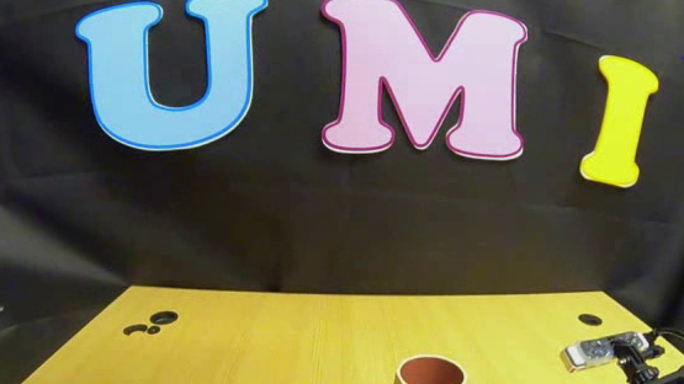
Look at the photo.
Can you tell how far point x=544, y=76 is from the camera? 23.5 in
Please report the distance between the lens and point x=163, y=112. 22.8 in
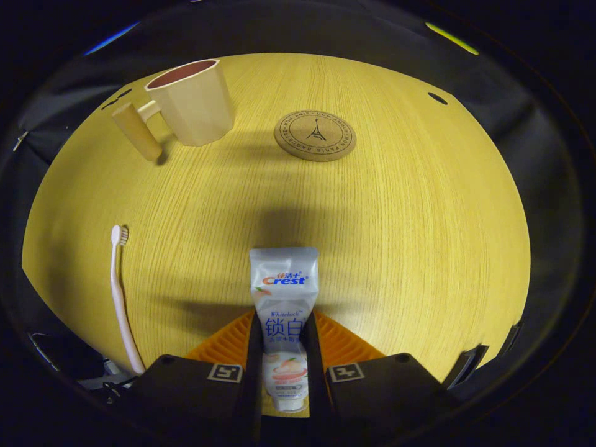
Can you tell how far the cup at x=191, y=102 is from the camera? 5.2 in
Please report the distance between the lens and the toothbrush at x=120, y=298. 4.7 in
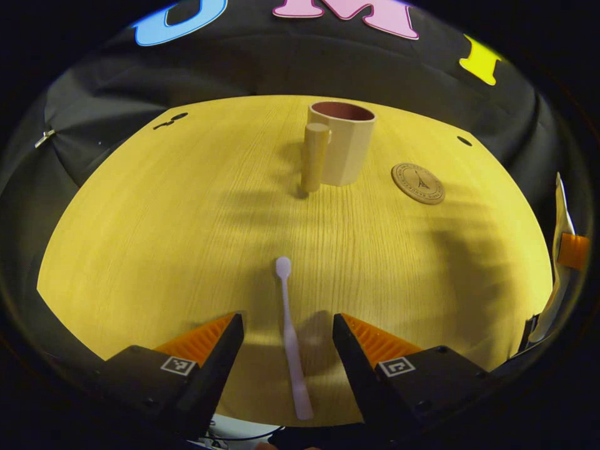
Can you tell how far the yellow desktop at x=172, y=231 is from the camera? 7.8 in
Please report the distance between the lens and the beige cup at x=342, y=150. 8.0 in
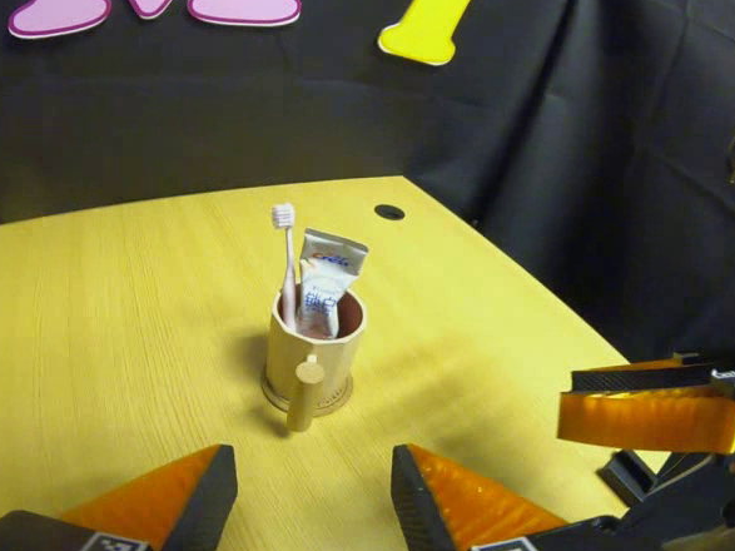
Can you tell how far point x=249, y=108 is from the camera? 19.7 in
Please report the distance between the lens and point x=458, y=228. 27.0 in
